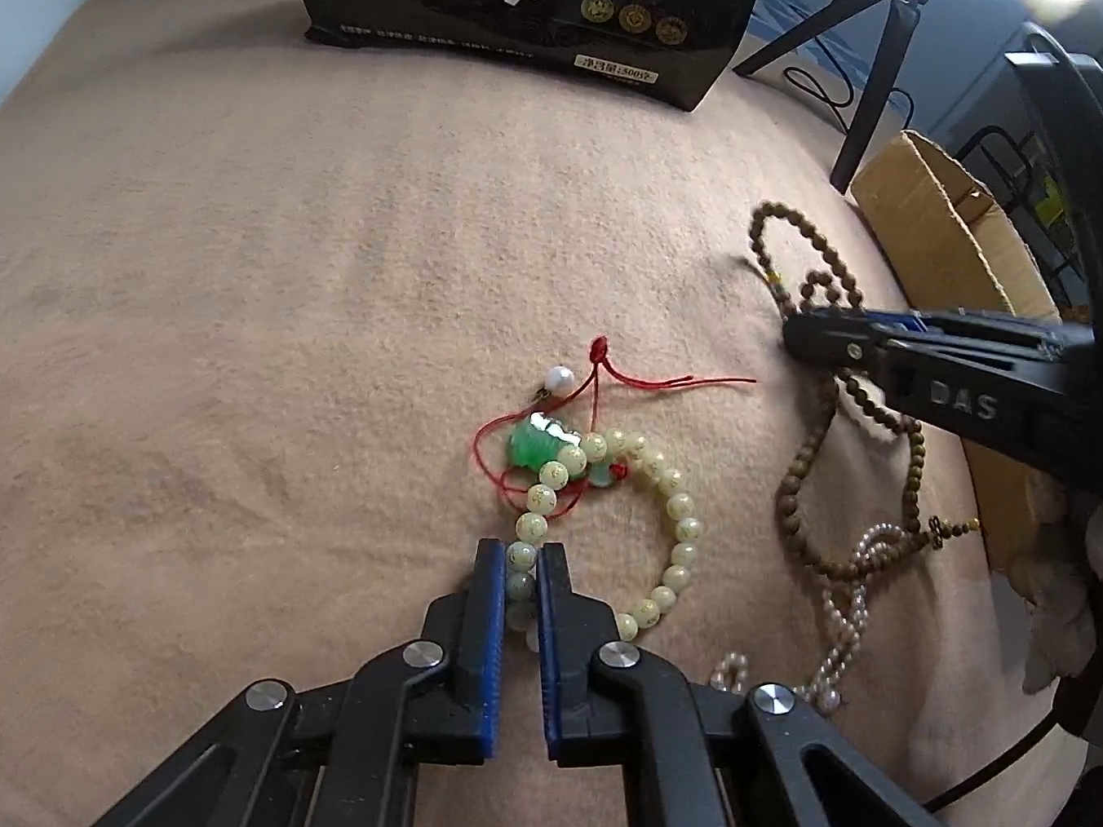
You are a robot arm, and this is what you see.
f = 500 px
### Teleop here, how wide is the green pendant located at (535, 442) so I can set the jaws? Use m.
0.018 meters

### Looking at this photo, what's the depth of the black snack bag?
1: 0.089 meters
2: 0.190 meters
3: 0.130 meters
2

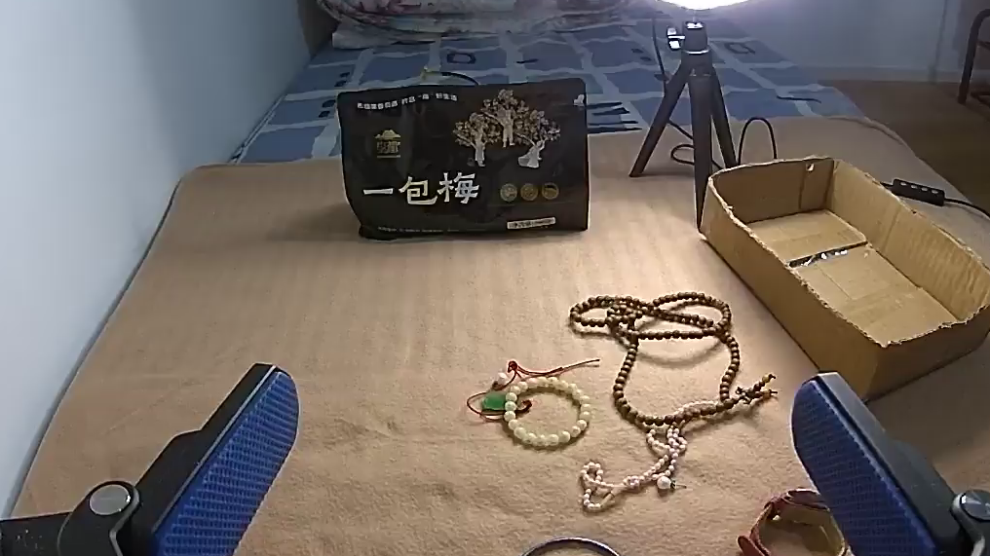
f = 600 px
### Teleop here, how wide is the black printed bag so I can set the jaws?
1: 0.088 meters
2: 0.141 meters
2

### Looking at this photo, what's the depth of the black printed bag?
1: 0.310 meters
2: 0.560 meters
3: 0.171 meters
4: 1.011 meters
2

